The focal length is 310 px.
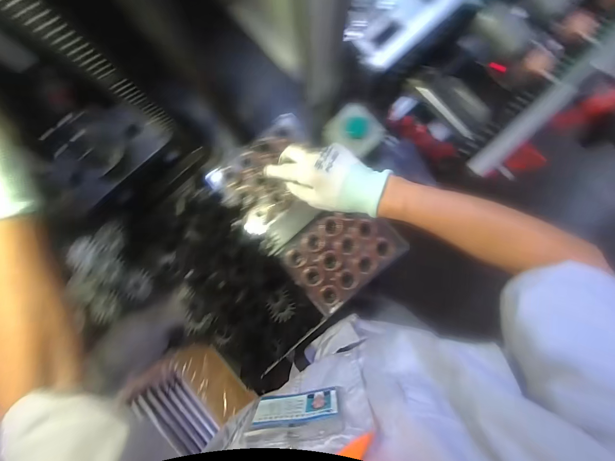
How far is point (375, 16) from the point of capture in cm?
59.4

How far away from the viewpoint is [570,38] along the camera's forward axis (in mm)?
525

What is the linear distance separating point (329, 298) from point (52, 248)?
18.83 inches

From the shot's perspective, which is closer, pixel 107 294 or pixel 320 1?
pixel 320 1

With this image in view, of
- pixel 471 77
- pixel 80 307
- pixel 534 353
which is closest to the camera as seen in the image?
pixel 534 353

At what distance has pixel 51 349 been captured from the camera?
30.6cm

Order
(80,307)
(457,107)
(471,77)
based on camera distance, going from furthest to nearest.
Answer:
(471,77)
(457,107)
(80,307)

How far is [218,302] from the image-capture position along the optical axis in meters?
0.55

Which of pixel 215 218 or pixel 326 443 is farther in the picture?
pixel 215 218

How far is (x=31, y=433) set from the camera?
26.9cm

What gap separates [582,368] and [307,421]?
0.772ft

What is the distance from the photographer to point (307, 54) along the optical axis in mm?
413

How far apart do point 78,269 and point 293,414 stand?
45.4 cm

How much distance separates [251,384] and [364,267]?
0.33 meters

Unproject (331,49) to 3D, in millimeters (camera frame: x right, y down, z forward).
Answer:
(33, -245, 413)

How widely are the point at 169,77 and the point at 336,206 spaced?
291 mm

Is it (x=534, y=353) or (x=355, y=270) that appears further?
(x=355, y=270)

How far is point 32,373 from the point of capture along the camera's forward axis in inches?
11.63

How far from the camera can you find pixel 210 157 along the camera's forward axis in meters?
0.60

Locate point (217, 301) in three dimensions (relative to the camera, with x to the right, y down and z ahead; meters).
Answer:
(-0.160, 0.127, 0.546)

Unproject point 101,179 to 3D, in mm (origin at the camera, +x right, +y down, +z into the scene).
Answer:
(-336, -83, 498)

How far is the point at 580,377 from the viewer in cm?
21.8

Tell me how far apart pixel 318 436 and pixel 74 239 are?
1.678ft
